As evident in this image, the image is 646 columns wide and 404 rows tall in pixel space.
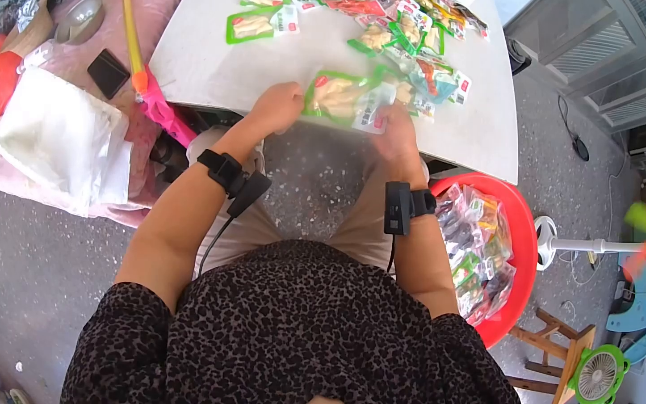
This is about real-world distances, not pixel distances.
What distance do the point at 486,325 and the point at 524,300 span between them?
0.628 feet

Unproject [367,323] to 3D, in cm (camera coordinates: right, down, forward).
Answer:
(4.0, 10.3, 21.5)

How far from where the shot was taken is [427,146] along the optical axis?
18.29 inches

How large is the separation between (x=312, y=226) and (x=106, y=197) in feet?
2.059

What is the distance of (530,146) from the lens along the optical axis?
1.064 m

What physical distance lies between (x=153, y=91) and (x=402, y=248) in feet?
1.674

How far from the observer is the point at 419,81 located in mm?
450

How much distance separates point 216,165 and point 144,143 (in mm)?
378

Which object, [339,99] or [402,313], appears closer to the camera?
[402,313]

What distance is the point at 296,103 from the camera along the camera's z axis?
37.7 cm

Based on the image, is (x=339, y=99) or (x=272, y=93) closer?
(x=272, y=93)

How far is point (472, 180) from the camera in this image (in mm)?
862

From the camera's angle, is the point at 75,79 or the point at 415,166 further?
the point at 75,79

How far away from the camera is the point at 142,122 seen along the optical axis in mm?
504

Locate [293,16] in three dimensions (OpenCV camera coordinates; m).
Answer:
(-0.048, -0.366, 0.447)

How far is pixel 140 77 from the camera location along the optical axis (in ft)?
1.280

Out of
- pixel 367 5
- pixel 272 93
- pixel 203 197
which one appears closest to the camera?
pixel 203 197

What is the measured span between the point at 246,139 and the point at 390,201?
20.2 cm

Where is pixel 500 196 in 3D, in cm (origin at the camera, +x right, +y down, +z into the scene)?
(68.9, -2.3, 89.5)

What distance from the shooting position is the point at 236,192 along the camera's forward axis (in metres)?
0.345

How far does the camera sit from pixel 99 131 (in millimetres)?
368

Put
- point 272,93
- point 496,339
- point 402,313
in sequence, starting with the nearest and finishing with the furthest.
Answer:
point 402,313, point 272,93, point 496,339

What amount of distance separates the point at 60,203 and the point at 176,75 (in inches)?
13.89
